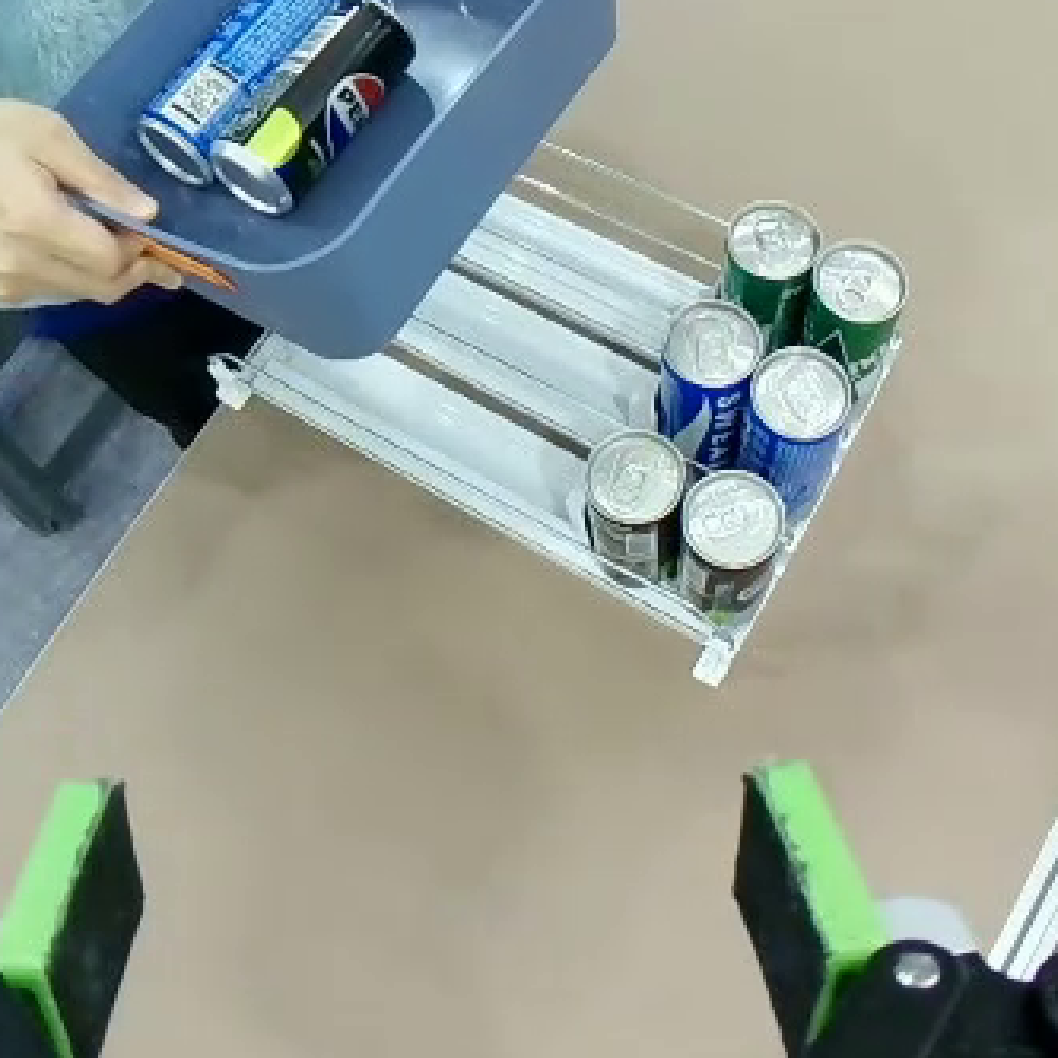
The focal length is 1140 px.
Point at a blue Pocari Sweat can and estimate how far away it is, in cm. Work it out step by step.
Pixel: (713, 335)
Endpoints: (662, 374), (749, 392)
Size in pixels = sqrt((749 - 662)^2 + (392 - 374)^2) = 89 px
Actual size ≈ 4.6 cm
Depth = focal length * actual size / size in pixels = 1140 * 4.6 / 89 = 58.9 cm
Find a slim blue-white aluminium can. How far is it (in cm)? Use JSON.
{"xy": [204, 103], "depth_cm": 54.7}
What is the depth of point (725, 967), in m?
0.574
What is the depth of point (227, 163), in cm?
53.5
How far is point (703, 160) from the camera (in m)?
0.788
